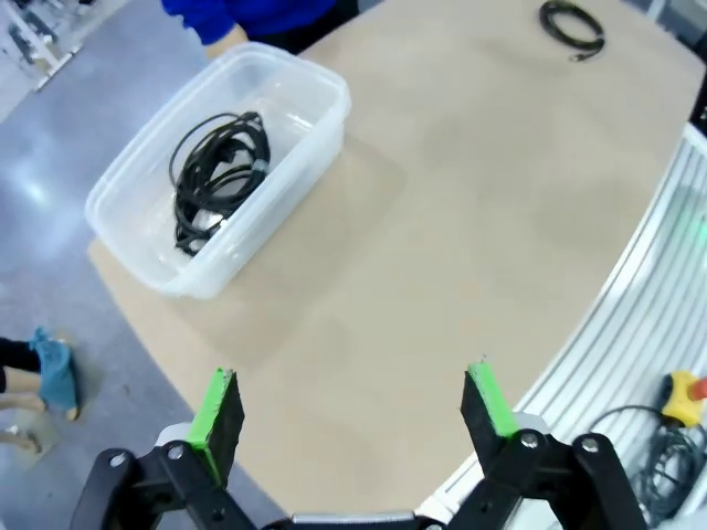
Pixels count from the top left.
Need depth of the spot at pixel (636, 472) from the camera. Answer in cm. Leave out the unit.
49.0

Which lies at the greater depth: the spot at pixel (24, 145) or the spot at pixel (224, 300)?
spot at pixel (24, 145)

Camera distance of the spot at pixel (430, 273), in cm? Leave out the unit.
48.0

So how far away from us is the spot at pixel (322, 244) in this picture, in cm? Leave out the unit.
50.2

how about the spot at pixel (519, 71), is it farther than 25 cm from the camera
True or false?
true

From the viewpoint of this shot, is the spot at pixel (340, 486) under 17 cm away? True or false?
false

How far does the spot at pixel (224, 300) sit from the spot at pixel (322, 244), in cm? Leave out the unit.
14.3

how far away is the spot at pixel (636, 472) from the spot at pixel (519, 71)
Answer in cm. Leave out the unit.
70.4

